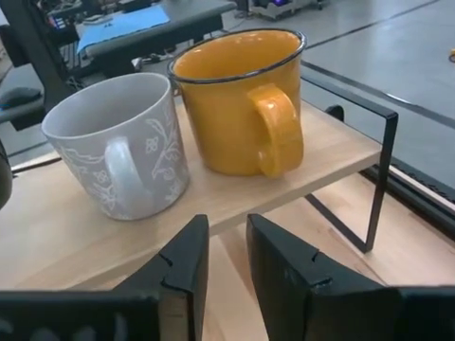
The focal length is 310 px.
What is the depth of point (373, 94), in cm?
224.7
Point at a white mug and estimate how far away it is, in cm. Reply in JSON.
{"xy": [127, 164], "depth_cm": 17.6}
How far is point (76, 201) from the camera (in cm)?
29.5
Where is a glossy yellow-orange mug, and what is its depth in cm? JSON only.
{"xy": [258, 79], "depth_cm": 20.6}
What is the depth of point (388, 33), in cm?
299.9
